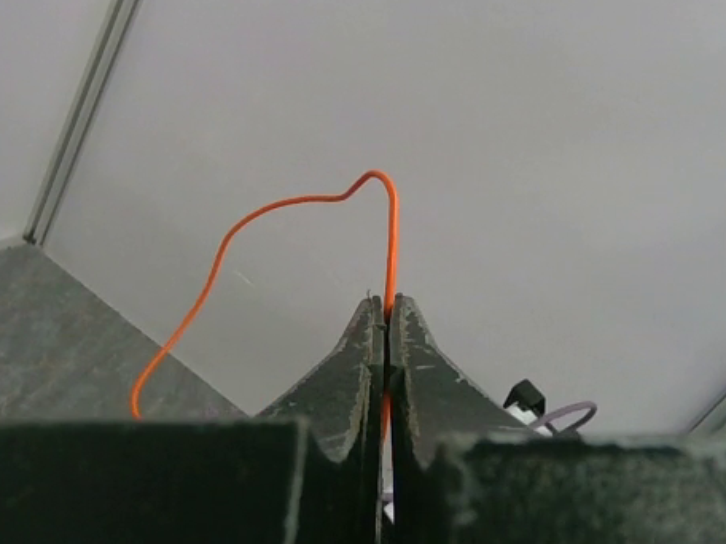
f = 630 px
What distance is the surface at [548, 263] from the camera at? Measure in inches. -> Approximately 32.3 in
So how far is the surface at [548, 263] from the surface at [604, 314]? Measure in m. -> Approximately 0.099 m
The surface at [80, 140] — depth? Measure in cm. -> Approximately 102.9 cm
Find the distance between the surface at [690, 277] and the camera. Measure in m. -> Approximately 0.760 m
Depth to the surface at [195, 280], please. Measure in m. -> Approximately 1.033 m
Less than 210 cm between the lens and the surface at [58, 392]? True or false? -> True
